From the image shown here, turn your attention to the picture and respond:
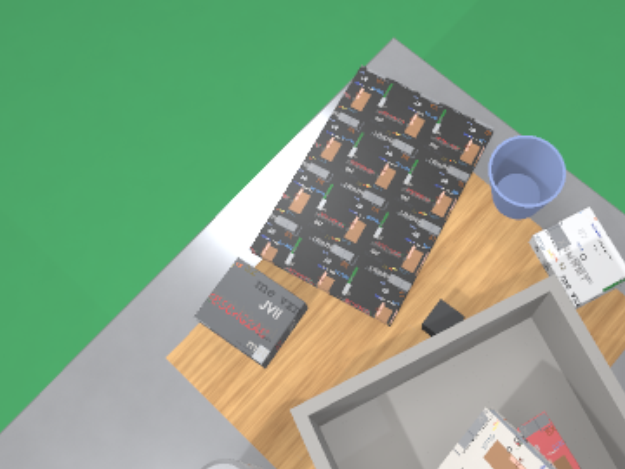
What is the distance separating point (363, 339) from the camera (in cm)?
87.5

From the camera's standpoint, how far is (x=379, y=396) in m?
0.854

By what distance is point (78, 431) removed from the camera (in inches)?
34.53

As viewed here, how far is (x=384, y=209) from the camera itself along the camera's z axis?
2.949ft

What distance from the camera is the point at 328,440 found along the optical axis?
0.847 m

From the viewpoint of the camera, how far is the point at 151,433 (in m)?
0.869

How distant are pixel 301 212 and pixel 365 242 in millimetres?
75

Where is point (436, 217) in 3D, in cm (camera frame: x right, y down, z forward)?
(13.0, -1.7, 89.1)

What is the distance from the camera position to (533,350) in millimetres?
852

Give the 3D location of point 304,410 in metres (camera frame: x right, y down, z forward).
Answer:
(-0.006, 0.148, 0.742)

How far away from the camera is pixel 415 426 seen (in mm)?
843

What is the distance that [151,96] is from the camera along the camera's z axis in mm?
1941

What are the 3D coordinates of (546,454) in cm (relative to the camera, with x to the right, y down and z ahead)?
(20.8, 19.6, 76.6)
